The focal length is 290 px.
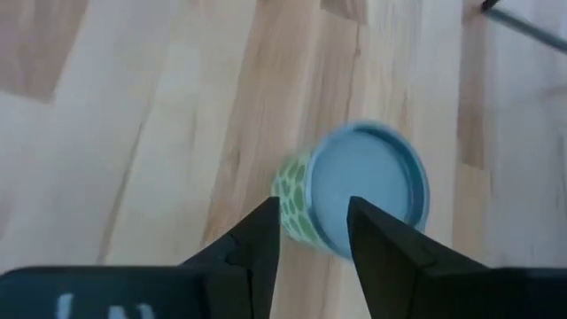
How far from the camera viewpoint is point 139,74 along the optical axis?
0.16 meters

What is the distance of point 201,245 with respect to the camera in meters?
0.15

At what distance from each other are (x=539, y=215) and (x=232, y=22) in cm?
28.4

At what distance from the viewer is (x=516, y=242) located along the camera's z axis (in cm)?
22.4

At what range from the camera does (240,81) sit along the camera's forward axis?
0.17m

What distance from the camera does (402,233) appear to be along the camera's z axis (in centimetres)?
7.5

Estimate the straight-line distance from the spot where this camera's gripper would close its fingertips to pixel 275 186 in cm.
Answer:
5.5

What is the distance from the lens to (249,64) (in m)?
0.18

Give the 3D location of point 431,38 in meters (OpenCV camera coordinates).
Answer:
(0.119, -0.101, 0.234)

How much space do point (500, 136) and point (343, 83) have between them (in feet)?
0.50

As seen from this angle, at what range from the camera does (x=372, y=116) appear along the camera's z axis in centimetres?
20.2

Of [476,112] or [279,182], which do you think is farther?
[476,112]

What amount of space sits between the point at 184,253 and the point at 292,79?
0.12 meters

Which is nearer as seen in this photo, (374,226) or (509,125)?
(374,226)

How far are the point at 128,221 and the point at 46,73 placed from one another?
8.6 centimetres

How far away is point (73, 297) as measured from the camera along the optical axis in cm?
3.6

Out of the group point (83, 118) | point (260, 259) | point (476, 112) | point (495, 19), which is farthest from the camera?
point (495, 19)

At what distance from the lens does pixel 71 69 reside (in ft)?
0.48

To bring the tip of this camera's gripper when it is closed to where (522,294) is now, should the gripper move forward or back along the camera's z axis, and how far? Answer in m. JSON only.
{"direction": "back", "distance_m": 0.073}

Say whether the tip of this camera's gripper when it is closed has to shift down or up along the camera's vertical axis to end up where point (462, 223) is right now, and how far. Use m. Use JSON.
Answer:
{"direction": "down", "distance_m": 0.027}

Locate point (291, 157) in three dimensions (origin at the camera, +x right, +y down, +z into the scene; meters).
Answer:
(0.003, -0.003, 0.177)

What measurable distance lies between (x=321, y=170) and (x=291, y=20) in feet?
0.40

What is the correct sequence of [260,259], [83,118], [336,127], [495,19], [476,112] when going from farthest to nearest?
1. [495,19]
2. [476,112]
3. [336,127]
4. [83,118]
5. [260,259]

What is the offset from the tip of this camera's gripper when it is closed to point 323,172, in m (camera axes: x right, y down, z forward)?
(0.005, -0.014, 0.015)

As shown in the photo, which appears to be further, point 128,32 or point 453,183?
point 453,183

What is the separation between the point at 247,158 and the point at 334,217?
0.07m

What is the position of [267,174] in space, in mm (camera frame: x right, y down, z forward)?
(-12, 7, 171)
